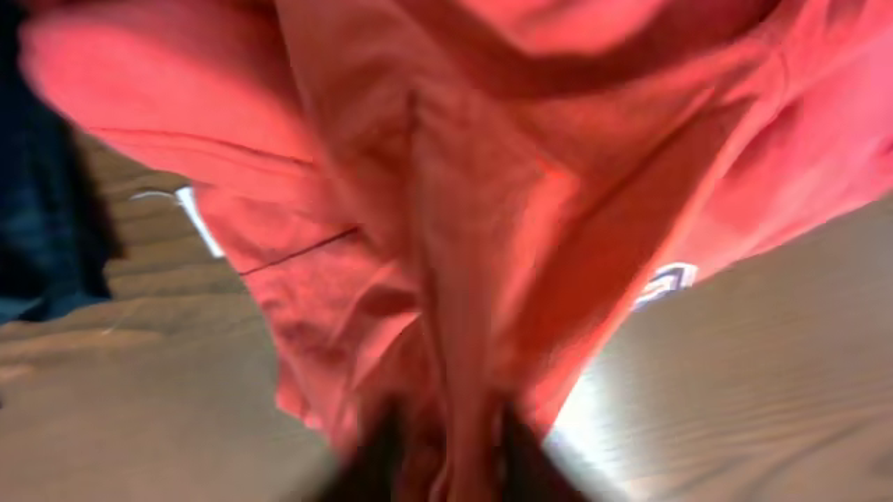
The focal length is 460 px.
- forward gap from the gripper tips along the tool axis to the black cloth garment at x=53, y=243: 7.5 cm
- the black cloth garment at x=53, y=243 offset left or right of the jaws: left by 14.2 cm
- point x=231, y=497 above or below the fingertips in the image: below
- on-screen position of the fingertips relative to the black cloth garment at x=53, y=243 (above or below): below
